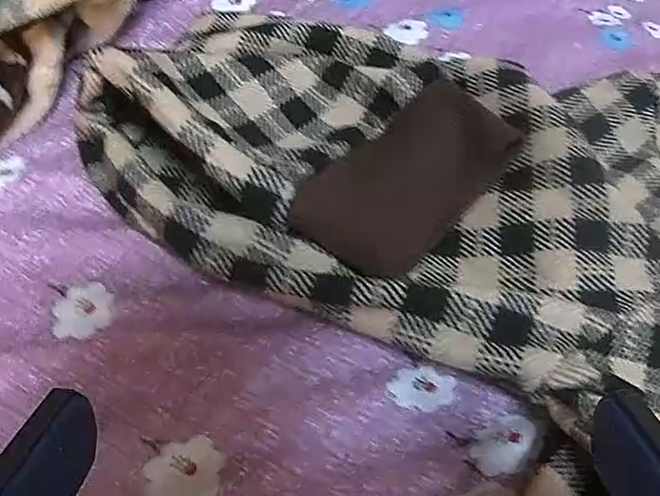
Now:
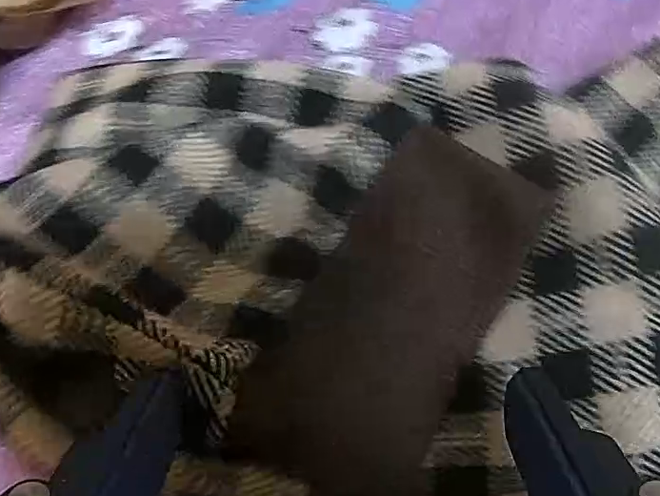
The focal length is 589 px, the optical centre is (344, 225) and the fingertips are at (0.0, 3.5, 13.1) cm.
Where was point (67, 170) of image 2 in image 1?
[210, 56]
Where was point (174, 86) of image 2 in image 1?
[288, 30]
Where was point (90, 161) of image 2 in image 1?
[227, 55]
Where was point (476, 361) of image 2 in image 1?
[458, 227]
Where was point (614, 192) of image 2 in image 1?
[563, 135]
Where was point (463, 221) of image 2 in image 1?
[462, 138]
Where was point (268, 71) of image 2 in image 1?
[352, 32]
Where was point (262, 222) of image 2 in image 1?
[330, 119]
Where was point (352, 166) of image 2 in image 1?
[398, 89]
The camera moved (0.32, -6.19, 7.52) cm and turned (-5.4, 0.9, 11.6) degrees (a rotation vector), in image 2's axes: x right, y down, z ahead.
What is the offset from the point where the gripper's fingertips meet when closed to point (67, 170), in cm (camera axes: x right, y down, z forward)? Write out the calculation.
Same point in image 1: (210, 56)
Lens distortion: significant, but it mostly cancels in the depth
Corrected for the turn = (210, 56) rotated by (5.4, -0.9, -11.6) degrees = (158, 26)
Parallax in y = 26 − 170 = -144 px
Pixels from centre = 26 − 225 = -199 px
Depth = (focal length × move down − pixels from centre × move ahead) / parallax = (589 × (-6.19) − (-199) × 7.52) / (-144) = (-3645.91 − (-1496.48)) / (-144) = -2149.43 / (-144) = 14.9 cm
Right of the camera ≈ -7.6 cm
Down from the camera ≈ -1.5 cm
Offset = (right, down, depth) − fingertips = (-7.6, -1.5, 14.9) − (0.0, 3.5, 13.1) = (-7.6, -5.0, 1.8) cm
Between the fingers? no
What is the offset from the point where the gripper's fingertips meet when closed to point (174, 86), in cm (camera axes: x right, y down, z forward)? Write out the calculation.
Same point in image 1: (288, 30)
Lens distortion: small
Corrected for the turn = (288, 30) rotated by (5.4, -0.9, -11.6) degrees = (231, -17)
Parallax in y = -17 − 86 = -103 px
Pixels from centre = -17 − 225 = -242 px
Depth = (focal length × move down − pixels from centre × move ahead) / parallax = (589 × (-6.19) − (-242) × 7.52) / (-103) = (-3645.91 − (-1819.84)) / (-103) = -1826.07 / (-103) = 17.7 cm
Right of the camera ≈ -5.4 cm
Down from the camera ≈ -4.4 cm
Offset = (right, down, depth) − fingertips = (-5.4, -4.4, 17.7) − (0.0, 3.5, 13.1) = (-5.4, -7.9, 4.6) cm
Between the fingers? no
